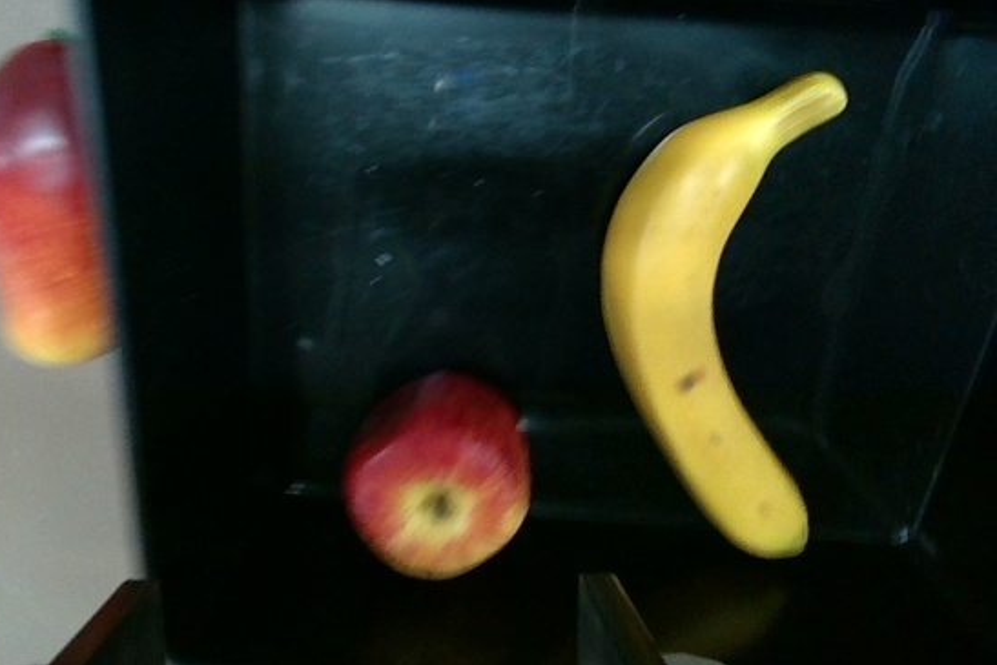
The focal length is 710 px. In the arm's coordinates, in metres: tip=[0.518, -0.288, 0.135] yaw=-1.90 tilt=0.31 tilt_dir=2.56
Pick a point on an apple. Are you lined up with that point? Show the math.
Apple: at (436, 485)
Spot straight below the gripper: (419, 344)
Error right in the picture ≈ 0.009 m
Error up in the picture ≈ -0.027 m
Picture right, in the arm's axes = (cos(yaw), sin(yaw)) = (cos(-1.90), sin(-1.90)) = (-0.323, -0.946)
Picture up, in the arm's axes = (-sin(yaw), cos(yaw)) = (0.946, -0.323)
Move = error right * picture right + error up * picture up = 0.009 * (-0.323, -0.946) + (-0.027) * (0.946, -0.323) = (-0.028, 0.000) m
Goal = tip + move = (0.518, -0.288) + (-0.028, 0.000) = (0.490, -0.288) m
Length of the move = sqrt((-0.028)^2 + 0.000^2) = 0.028 m
Lined up (within 0.02 m)? 0.028 >= 0.02, so no
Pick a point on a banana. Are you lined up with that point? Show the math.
Banana: at (682, 203)
Spot straight below the gripper: (419, 344)
Error right in the picture ≈ 0.092 m
Error up in the picture ≈ 0.066 m
Picture right, in the arm's axes = (cos(yaw), sin(yaw)) = (cos(-1.90), sin(-1.90)) = (-0.323, -0.946)
Picture up, in the arm's axes = (-sin(yaw), cos(yaw)) = (0.946, -0.323)
Move = error right * picture right + error up * picture up = 0.092 * (-0.323, -0.946) + 0.066 * (0.946, -0.323) = (0.033, -0.108) m
Goal = tip + move = (0.518, -0.288) + (0.033, -0.108) = (0.551, -0.396) m
Length of the move = sqrt(0.033^2 + (-0.108)^2) = 0.113 m
Lined up (within 0.02 m)? 0.113 >= 0.02, so no
